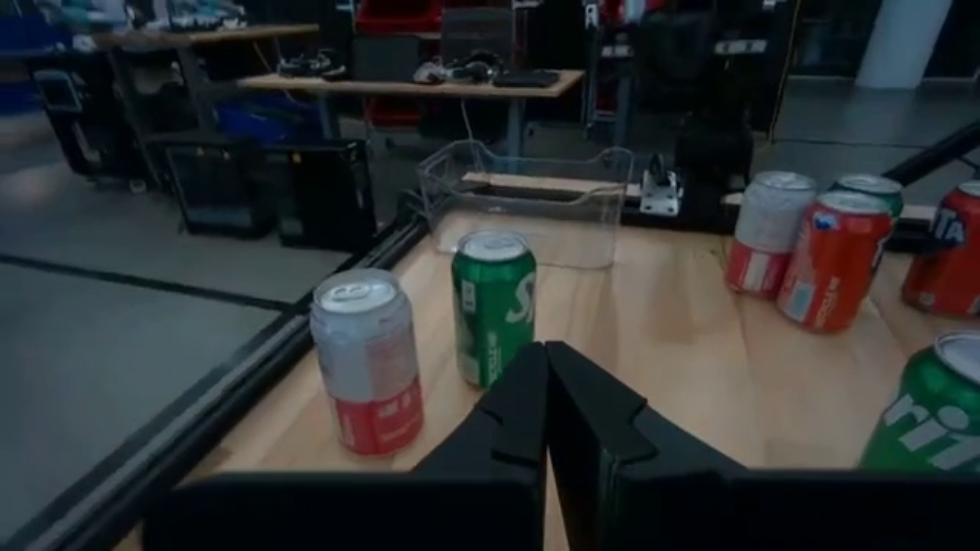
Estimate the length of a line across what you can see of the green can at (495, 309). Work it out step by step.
Physical size ≈ 5.9 cm
Opposite edges: (455, 309), (533, 309)
Size in the image = 533 − 455 = 78 px
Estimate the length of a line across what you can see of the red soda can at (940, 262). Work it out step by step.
Physical size ≈ 11.0 cm
Opposite edges: (940, 202), (940, 314)
Size in the image = 314 − 202 = 112 px
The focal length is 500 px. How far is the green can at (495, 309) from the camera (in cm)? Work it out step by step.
Distance = focal length × physical size ÷ size in the image = 500 × 5.9 ÷ 78 = 37.8 cm
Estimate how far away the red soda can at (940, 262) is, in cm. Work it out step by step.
Distance = focal length × physical size ÷ size in the image = 500 × 11.0 ÷ 112 = 49.1 cm
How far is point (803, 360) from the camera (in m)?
0.438
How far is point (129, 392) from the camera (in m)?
1.688
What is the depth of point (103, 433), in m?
1.520
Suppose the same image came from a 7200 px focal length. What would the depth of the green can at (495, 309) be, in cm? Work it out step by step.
Distance = focal length × physical size ÷ size in the image = 7200 × 5.9 ÷ 78 = 544.6 cm
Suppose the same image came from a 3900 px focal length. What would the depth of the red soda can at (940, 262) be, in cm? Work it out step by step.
Distance = focal length × physical size ÷ size in the image = 3900 × 11.0 ÷ 112 = 383.0 cm
